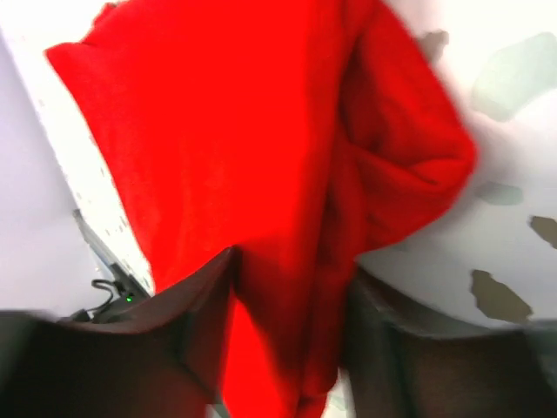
Compute the depth difference, the spot at column 413, row 104 minus the spot at column 479, row 356. In millimeters, please. Number only.
=> 46
Let me know the depth of the spot at column 20, row 295. In millimeters, please. Number only.
=> 678
Find the depth of the spot at column 500, row 198. In millimeters, please. Number only.
=> 93
what is distance of the spot at column 456, row 23 to the camera
In millimeters, please. Number only.
=> 83
Report the depth value at the spot at column 135, row 315. In millimeters, please. Number only.
=> 77
Say the depth of the spot at column 411, row 139. In millimeters, please. Number only.
=> 91
